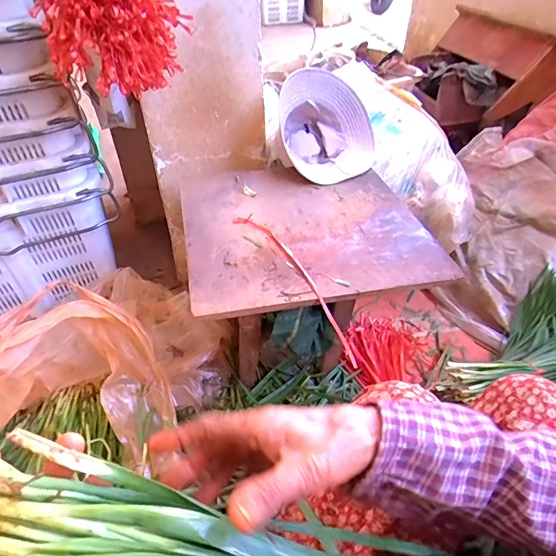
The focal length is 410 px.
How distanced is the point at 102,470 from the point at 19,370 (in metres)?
0.514

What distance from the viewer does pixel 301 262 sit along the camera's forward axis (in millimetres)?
691

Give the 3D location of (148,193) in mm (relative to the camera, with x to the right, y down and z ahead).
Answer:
(-447, -291, 1413)

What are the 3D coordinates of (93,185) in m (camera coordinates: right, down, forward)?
(-0.441, -0.222, 0.978)

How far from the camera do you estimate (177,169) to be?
1016 millimetres

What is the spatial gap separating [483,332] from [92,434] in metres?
0.968

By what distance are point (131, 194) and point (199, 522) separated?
1.363m

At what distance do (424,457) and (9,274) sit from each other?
1.068 metres

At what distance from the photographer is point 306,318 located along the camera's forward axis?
79.8 centimetres

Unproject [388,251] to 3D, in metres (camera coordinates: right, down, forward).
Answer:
(0.197, -0.046, 0.728)

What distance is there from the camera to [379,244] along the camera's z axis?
747mm

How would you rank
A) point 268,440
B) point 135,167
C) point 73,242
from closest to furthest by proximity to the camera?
point 268,440 → point 73,242 → point 135,167

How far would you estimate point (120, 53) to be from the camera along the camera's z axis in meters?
0.674

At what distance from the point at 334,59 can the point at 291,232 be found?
1.468 meters

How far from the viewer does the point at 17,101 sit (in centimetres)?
79.1

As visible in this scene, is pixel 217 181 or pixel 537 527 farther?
pixel 217 181

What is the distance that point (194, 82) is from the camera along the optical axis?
2.978ft

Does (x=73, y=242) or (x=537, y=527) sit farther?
(x=73, y=242)

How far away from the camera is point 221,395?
0.936 m

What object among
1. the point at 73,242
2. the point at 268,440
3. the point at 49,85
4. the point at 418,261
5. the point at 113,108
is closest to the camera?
the point at 268,440

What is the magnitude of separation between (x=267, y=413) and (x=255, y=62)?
86.7 centimetres

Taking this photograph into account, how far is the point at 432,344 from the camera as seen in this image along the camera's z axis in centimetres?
107.6
